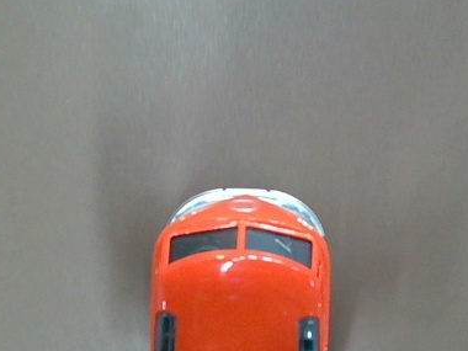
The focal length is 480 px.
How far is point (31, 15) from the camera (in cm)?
15.3
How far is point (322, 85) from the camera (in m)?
0.157
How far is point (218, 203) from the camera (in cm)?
12.7
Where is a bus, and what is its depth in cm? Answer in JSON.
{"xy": [240, 264], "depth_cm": 11.1}
